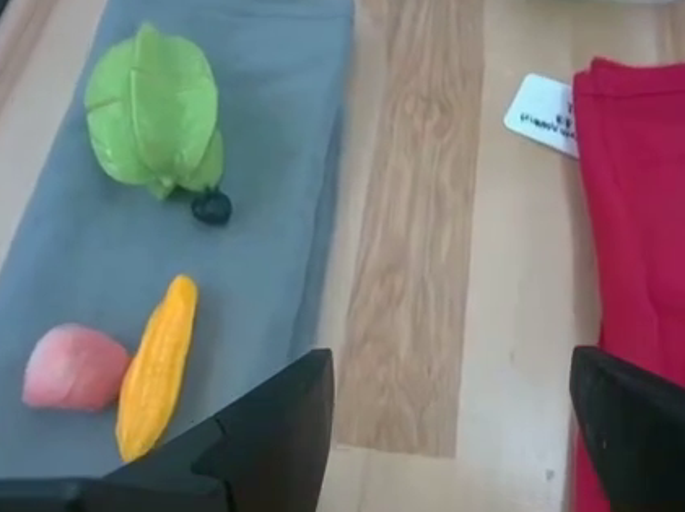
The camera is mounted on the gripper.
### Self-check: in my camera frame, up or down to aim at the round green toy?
up

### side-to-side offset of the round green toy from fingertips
left by 102 millimeters

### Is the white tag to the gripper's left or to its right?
right

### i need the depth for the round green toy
189 millimeters

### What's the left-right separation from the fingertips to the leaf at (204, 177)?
left by 88 millimeters

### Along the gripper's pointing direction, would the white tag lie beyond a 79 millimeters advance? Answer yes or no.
yes

